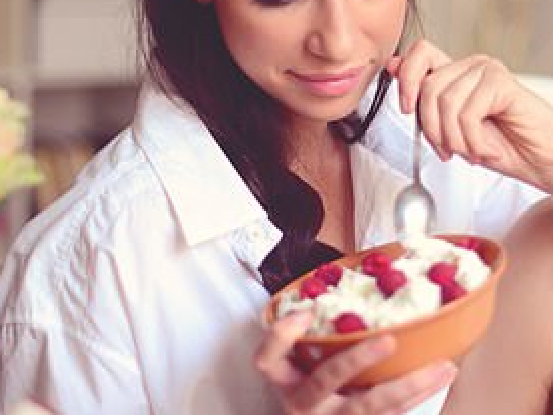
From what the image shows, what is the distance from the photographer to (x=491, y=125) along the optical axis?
1.33 m

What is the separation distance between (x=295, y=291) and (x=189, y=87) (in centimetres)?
44

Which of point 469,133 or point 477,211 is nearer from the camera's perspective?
point 469,133

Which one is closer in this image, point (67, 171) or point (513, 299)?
point (513, 299)

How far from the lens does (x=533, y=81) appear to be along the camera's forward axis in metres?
1.90

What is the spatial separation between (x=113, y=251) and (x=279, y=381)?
363mm

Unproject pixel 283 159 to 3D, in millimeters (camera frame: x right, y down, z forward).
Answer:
(8, -52, 1597)

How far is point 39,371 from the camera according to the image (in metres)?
1.35

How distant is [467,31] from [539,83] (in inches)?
69.1

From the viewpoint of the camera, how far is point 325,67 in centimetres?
137

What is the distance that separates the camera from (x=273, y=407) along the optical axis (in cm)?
143

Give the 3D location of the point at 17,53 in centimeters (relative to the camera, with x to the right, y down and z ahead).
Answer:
(-61, -36, 352)

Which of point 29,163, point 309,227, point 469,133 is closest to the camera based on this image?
point 29,163

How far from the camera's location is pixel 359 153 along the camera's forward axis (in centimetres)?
163

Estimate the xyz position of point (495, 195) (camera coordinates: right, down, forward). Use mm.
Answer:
(243, -13, 1644)

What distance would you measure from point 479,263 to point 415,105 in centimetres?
27

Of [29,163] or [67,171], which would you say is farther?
[67,171]

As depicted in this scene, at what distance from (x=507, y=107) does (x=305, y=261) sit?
0.99ft

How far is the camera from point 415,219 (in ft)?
4.56

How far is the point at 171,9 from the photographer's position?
1.55 meters

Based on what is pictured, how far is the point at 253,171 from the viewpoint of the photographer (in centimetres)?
151

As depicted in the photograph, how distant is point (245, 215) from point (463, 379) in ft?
0.90

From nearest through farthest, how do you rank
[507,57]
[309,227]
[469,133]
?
1. [469,133]
2. [309,227]
3. [507,57]
